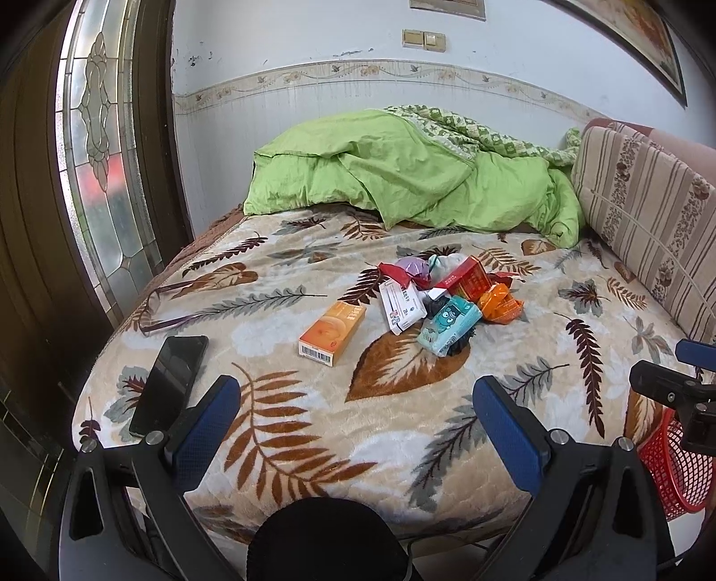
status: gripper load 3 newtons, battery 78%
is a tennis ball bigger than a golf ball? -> yes, a tennis ball is clearly bigger than a golf ball.
How far away from the viewer does the phone located at (170, 385) sit? -> 25.0 cm
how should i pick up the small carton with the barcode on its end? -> grip it gently by its two long sides so the cardboard doesn't get crushed.
How much distance lies between the orange box located at (332, 332) and the phone located at (170, 385), point to point? -> 20.4 cm
I'd like to know which is nearer the camera: the orange box located at (332, 332) or the bed located at (403, 429). -> The bed
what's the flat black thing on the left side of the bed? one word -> phone
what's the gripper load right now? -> 3 newtons
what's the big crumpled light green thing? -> a quilt or blanket
